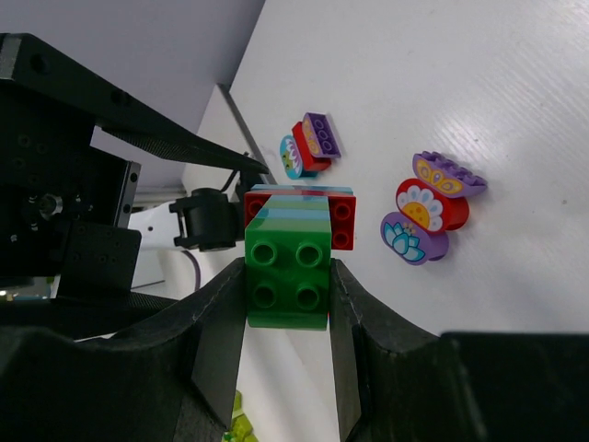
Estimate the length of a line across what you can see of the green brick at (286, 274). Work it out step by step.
Real span ≈ 4.1 cm
Endpoints: (286, 326), (288, 219)
Apparent span = √((288 - 286)² + (326 - 219)²) = 107 px
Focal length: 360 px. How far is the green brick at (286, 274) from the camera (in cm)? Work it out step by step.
Depth = focal length × real span / apparent span = 360 × 4.1 / 107 = 13.8 cm
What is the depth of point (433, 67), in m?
0.350
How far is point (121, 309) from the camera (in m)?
0.173
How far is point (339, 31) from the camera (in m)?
0.445
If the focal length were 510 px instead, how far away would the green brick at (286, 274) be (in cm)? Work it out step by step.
Depth = focal length × real span / apparent span = 510 × 4.1 / 107 = 19.5 cm
